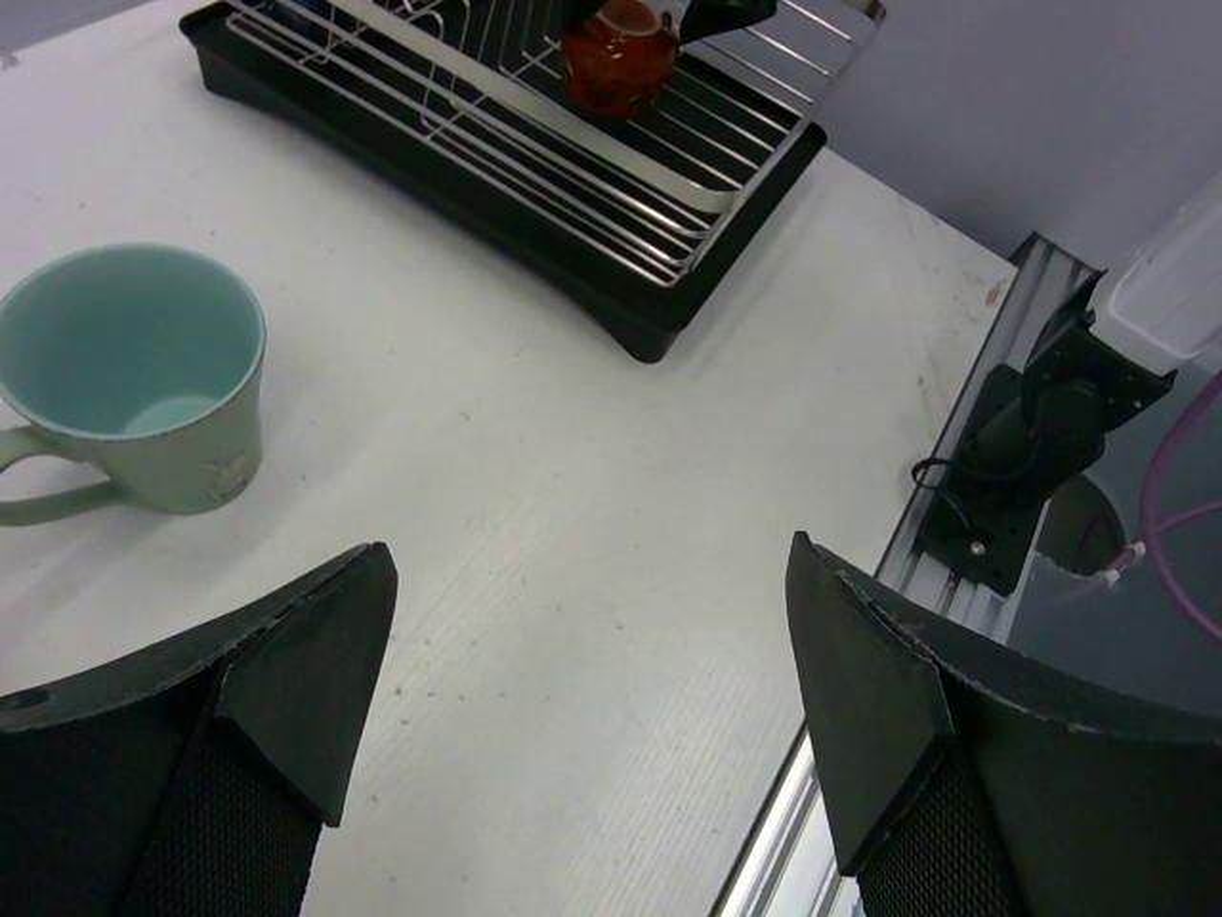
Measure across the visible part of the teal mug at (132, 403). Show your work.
Real span ≈ 12.2 cm
Opposite edges: (132, 245), (132, 501)
Span in the image = 501 − 245 = 256 px
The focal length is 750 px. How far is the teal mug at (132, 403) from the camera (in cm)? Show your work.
Depth = focal length × real span ÷ span in the image = 750 × 12.2 ÷ 256 = 35.7 cm
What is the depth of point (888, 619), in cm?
10.2
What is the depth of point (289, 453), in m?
0.422
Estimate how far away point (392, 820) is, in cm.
34.6
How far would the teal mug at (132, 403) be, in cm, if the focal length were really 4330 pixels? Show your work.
Depth = focal length × real span ÷ span in the image = 4330 × 12.2 ÷ 256 = 206.4 cm
